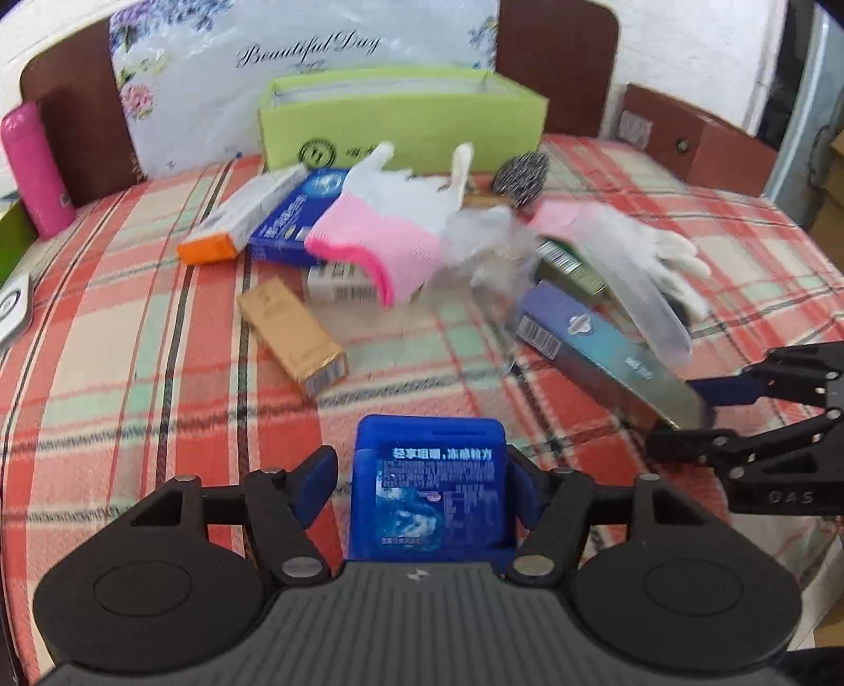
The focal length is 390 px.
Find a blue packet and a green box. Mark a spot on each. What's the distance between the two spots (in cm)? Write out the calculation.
Blue packet: at (429, 479), depth ≈ 11.8 cm
Green box: at (329, 117), depth ≈ 29.0 cm
Gap in the image plane ≈ 25.9 cm
Depth gap = 29.0 − 11.8 = 17.2 cm
Straight-line distance = √(gap in the image plane² + depth gap²) = √(25.9² + 17.2²) = 31.1 cm
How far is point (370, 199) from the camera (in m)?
0.232
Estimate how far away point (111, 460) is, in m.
0.165
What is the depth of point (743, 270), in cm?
32.3
